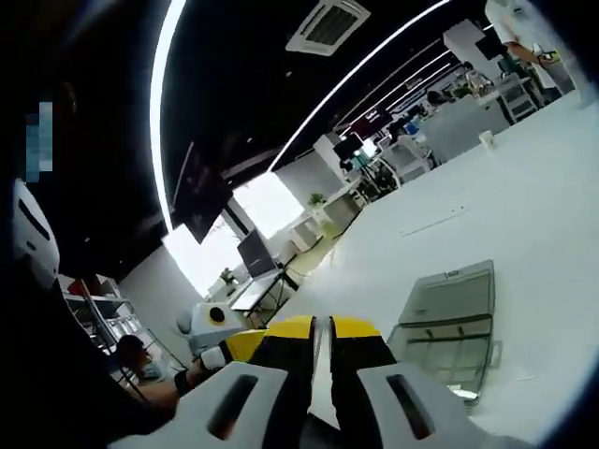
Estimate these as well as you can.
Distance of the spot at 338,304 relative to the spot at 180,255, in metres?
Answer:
4.37
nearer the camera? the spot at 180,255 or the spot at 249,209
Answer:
spot at 180,255
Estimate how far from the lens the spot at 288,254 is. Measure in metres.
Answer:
5.05
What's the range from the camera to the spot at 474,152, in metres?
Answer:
0.69
